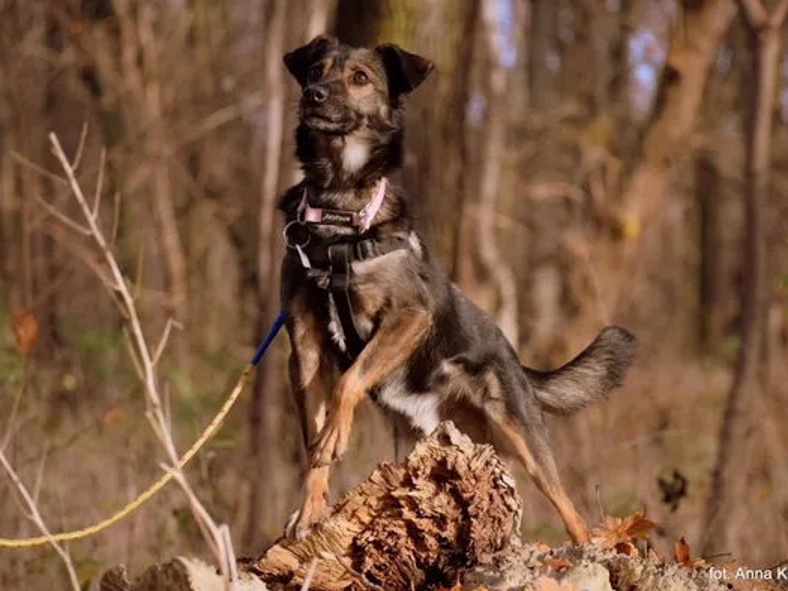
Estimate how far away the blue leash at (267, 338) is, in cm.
455.7
